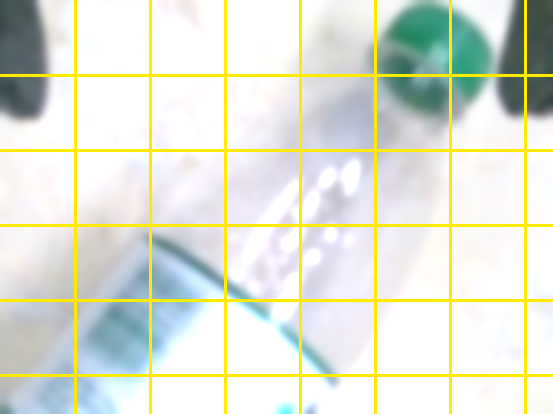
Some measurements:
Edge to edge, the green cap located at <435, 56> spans 0.031 metres.
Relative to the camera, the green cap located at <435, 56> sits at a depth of 0.211 metres.
